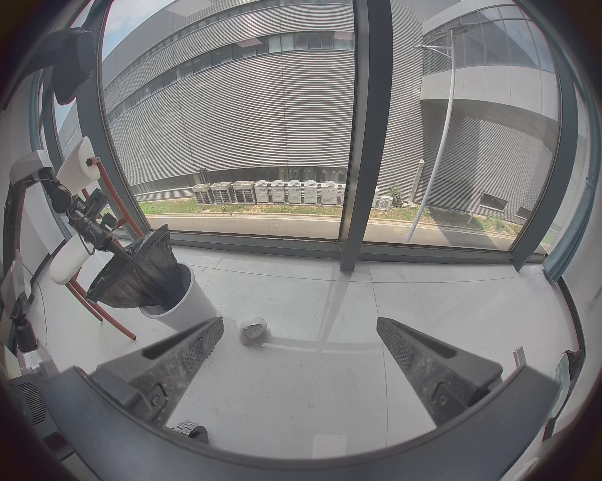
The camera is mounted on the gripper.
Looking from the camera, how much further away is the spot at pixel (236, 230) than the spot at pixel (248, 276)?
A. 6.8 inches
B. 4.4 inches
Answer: A.
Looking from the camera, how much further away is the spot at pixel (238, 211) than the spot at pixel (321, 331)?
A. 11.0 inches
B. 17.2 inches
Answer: A.
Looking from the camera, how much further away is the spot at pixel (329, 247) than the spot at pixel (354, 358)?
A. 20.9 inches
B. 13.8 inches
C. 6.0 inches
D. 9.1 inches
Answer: B.
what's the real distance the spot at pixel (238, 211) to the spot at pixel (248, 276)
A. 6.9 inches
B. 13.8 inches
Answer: B.
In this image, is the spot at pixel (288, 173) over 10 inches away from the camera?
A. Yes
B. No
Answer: A.
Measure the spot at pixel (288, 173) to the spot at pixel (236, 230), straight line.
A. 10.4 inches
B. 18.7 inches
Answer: B.
